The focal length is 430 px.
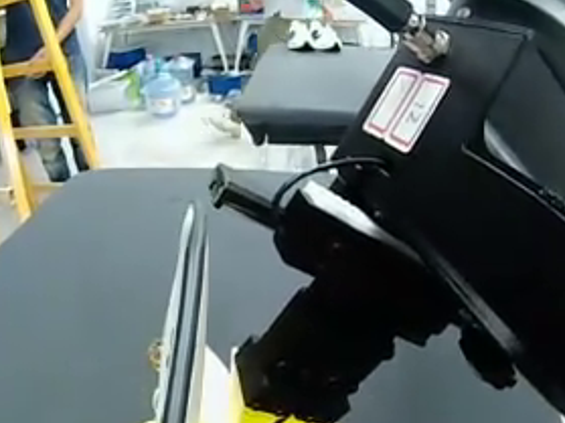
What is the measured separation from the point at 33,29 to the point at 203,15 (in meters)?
3.151

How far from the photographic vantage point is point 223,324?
0.417 metres

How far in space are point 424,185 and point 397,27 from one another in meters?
0.046

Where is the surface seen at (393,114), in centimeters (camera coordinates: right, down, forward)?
(3.6, -3.1, 13.0)

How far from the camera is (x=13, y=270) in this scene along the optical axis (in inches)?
18.99

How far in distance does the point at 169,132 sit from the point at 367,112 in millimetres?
3629

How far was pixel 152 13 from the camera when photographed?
453.9 centimetres

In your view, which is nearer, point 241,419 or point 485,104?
point 485,104

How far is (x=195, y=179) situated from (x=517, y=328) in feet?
2.190

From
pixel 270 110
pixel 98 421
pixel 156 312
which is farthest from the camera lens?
pixel 270 110

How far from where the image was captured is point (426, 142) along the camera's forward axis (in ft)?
0.371

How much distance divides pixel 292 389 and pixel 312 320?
3.4 centimetres

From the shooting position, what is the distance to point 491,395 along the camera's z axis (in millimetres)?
347

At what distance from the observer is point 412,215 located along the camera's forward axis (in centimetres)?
10.9

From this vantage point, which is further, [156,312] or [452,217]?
[156,312]

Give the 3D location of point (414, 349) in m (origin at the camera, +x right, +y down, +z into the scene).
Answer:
(0.136, 0.129, 0.399)

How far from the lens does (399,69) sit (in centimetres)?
13.6

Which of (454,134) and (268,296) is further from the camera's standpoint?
(268,296)

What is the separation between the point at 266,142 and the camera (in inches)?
44.83

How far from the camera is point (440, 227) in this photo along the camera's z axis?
0.327 ft

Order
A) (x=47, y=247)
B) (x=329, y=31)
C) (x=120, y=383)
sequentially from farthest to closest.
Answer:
(x=329, y=31)
(x=47, y=247)
(x=120, y=383)

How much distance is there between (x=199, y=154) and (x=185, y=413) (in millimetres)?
3126

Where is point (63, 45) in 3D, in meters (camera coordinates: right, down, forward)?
(-0.994, -0.848, 1.778)
